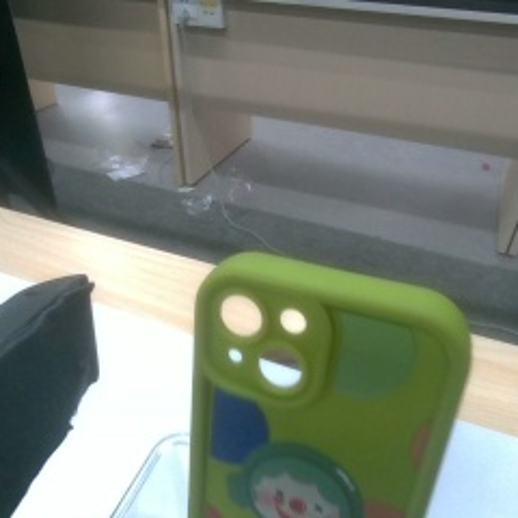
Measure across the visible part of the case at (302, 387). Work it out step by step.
Actual size ≈ 7.8 cm
Opposite edges: (192, 384), (464, 393)
Size in the image = √((464 − 192)² + (393 − 384)²) = 272 px
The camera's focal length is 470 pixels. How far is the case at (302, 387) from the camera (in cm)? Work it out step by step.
Depth = focal length × actual size / size in the image = 470 × 7.8 / 272 = 13.5 cm
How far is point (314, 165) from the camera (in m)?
2.065
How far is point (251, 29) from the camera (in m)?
1.441
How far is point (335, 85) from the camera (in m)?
1.455
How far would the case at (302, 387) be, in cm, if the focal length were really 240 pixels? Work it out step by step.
Depth = focal length × actual size / size in the image = 240 × 7.8 / 272 = 6.9 cm
